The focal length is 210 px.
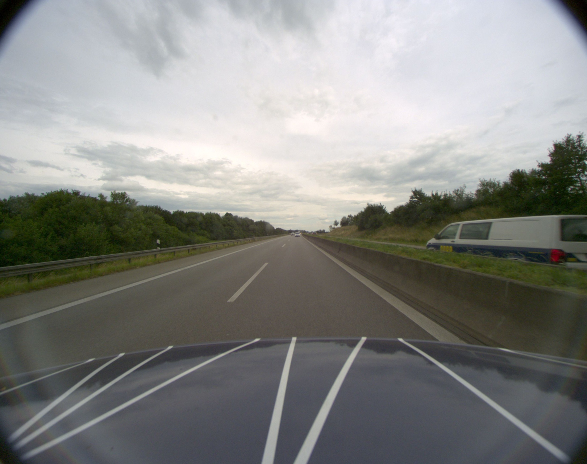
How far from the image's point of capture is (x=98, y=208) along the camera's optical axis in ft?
102

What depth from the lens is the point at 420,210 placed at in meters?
39.4

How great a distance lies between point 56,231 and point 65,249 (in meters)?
4.86

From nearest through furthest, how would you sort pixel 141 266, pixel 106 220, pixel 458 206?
pixel 141 266 < pixel 106 220 < pixel 458 206

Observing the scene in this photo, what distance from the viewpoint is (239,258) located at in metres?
14.0

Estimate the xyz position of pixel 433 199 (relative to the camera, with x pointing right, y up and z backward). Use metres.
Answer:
(22.68, 5.65, -33.71)

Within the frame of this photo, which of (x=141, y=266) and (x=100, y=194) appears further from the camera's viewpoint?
(x=100, y=194)

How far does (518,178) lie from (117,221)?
5390cm

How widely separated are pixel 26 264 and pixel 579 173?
47.2 m

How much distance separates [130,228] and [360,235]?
55.8 m

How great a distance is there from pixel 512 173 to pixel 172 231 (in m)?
56.5

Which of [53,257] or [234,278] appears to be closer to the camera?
[234,278]

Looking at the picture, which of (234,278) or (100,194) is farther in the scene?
(100,194)

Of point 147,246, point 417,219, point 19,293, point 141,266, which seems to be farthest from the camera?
point 417,219

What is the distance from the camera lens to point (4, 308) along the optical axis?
5140 millimetres

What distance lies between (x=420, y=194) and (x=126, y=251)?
2104 inches

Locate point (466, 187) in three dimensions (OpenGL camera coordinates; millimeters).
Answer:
(28927, 7847, -34769)

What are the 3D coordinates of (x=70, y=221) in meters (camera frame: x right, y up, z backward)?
(-30.37, 1.67, -27.93)

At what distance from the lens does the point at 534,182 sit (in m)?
18.7

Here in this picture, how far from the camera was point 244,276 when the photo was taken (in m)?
7.97

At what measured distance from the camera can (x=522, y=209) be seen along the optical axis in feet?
72.1

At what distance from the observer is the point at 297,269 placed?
9416 mm

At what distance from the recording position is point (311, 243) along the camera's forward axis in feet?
92.1
